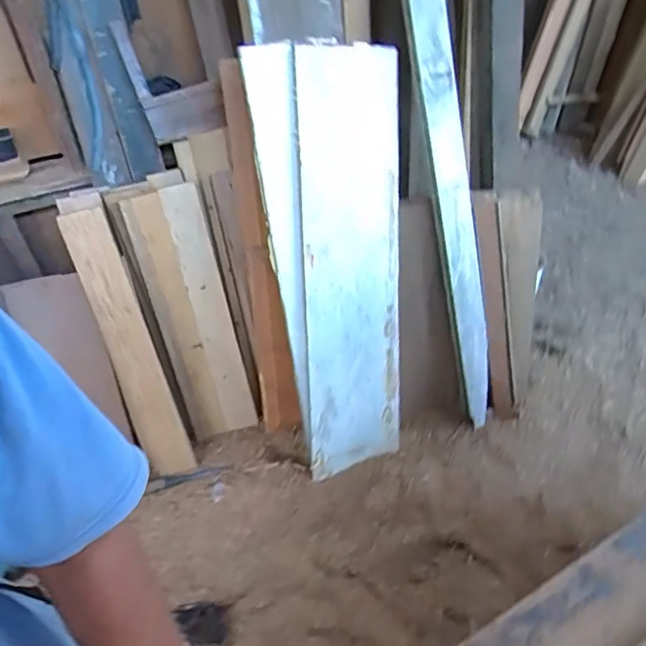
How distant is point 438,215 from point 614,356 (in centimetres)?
96.8

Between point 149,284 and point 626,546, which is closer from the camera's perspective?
point 626,546

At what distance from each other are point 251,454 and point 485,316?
0.85 m

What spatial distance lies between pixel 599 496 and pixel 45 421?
152.0cm

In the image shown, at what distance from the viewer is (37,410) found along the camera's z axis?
0.31 meters

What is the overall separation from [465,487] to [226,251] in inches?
39.12

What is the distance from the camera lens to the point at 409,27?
1192 millimetres

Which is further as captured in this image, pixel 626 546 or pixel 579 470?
pixel 579 470

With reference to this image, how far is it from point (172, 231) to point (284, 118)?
440mm

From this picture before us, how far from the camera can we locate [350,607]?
1258 mm

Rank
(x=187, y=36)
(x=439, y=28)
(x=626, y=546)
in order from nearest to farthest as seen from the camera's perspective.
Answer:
(x=626, y=546), (x=439, y=28), (x=187, y=36)

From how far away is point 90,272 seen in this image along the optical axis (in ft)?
4.22

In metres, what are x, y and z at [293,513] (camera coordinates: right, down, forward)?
(-0.080, 0.525, 1.409)

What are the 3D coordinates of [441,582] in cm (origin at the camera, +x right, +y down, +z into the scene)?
(30.5, 66.6, 131.2)

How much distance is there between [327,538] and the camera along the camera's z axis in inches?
54.50

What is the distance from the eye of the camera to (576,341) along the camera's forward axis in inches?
77.48

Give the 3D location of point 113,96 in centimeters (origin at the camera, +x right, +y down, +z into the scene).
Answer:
(-53.1, -57.4, 129.5)

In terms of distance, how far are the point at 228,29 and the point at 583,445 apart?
5.139ft

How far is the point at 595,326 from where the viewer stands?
1.99 metres

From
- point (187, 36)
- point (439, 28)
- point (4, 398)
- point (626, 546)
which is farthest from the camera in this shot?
point (187, 36)

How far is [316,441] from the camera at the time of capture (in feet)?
4.68

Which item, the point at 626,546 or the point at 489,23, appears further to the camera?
the point at 489,23

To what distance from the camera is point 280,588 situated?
127.2 cm
